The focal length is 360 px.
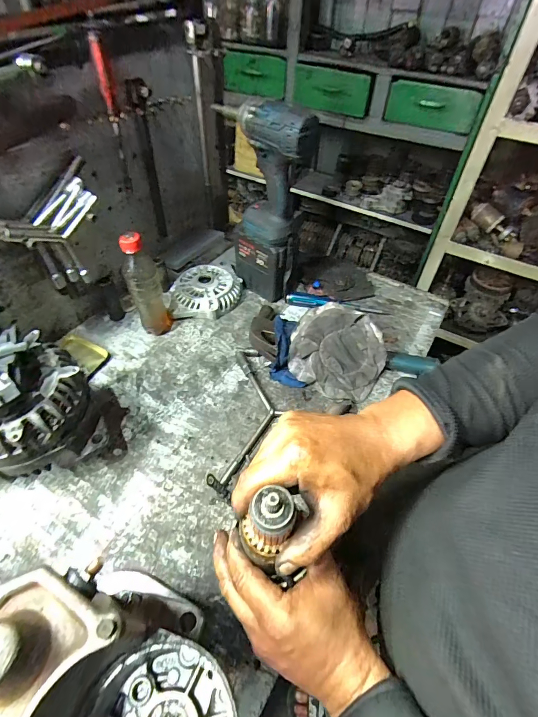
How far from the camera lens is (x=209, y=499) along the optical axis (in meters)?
0.474

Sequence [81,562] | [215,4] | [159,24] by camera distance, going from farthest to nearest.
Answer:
1. [215,4]
2. [159,24]
3. [81,562]

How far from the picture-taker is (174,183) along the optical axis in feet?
2.352

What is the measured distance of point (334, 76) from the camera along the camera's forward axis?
113.5cm

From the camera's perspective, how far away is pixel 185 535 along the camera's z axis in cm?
44.7

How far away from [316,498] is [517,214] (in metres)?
1.138

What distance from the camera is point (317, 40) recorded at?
1.177 meters

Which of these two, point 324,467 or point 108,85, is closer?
point 324,467

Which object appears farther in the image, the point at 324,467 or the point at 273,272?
the point at 273,272

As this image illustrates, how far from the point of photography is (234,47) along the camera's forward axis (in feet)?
3.999

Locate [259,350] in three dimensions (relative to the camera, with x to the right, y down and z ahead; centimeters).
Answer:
(-1.7, -1.3, 62.1)

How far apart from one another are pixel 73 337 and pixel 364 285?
582 millimetres

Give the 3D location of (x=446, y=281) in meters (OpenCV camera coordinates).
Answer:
(0.642, -0.277, 1.284)

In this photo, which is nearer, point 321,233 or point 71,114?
point 71,114

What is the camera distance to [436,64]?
1037 mm

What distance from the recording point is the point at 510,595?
0.213 metres

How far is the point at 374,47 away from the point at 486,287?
88.8cm

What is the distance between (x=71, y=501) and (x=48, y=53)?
22.93 inches

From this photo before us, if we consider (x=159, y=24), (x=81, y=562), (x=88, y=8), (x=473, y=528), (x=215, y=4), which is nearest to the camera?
(x=473, y=528)

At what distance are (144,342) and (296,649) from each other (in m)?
0.520

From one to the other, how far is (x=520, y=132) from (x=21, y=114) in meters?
1.007

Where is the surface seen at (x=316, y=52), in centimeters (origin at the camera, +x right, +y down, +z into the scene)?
(15.5, -99.6, 115.9)

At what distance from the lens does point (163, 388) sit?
1.934ft
